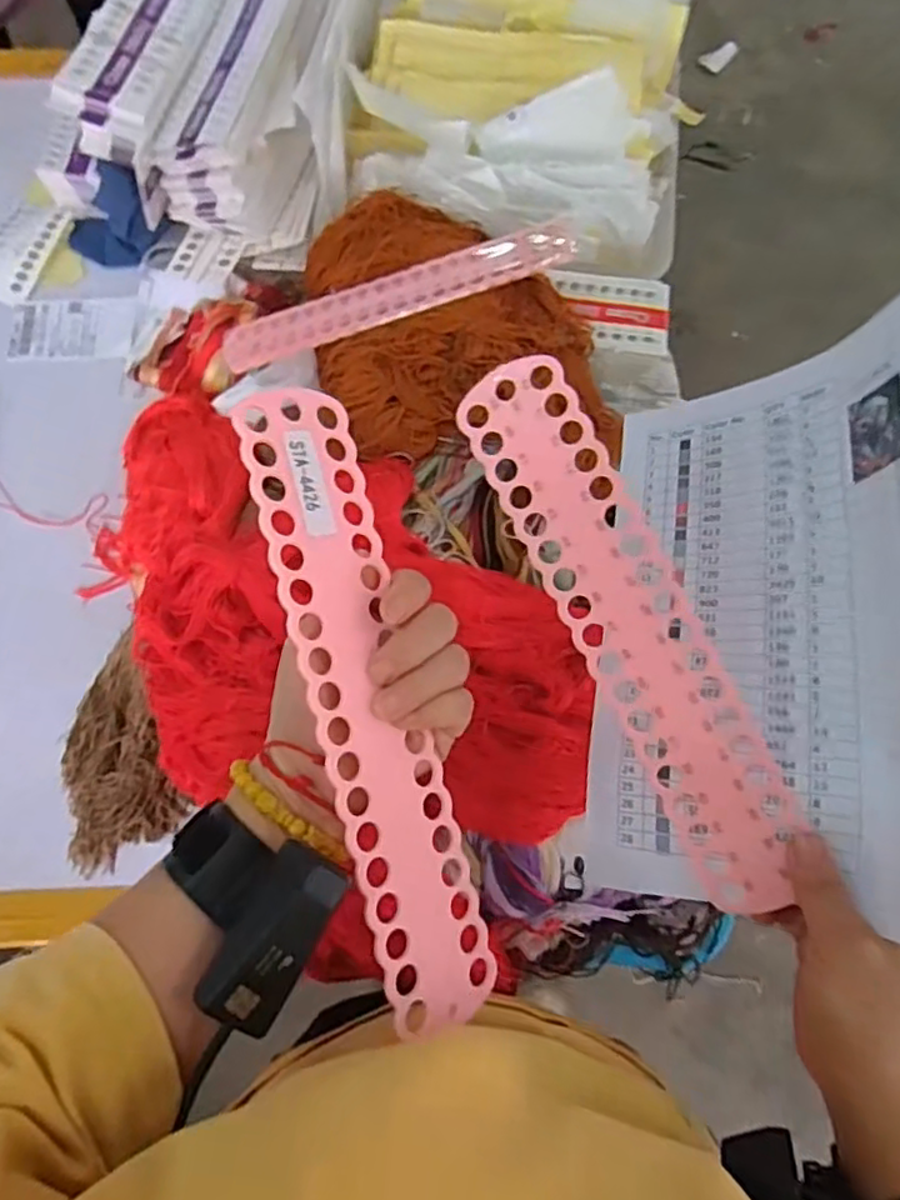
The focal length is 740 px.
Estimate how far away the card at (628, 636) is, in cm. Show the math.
Opposite edges: (498, 368), (783, 907)
Actual size ≈ 30.7 cm
Apparent size = sqrt((783 - 498)^2 + (907 - 368)^2) = 610 px
Depth = focal length * actual size / apparent size = 740 * 30.7 / 610 = 37.2 cm
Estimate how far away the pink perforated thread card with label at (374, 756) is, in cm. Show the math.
Opposite edges: (279, 391), (452, 1023)
Actual size ≈ 29.8 cm
Apparent size = sqrt((452 - 279)^2 + (1023 - 391)^2) = 655 px
Depth = focal length * actual size / apparent size = 740 * 29.8 / 655 = 33.7 cm
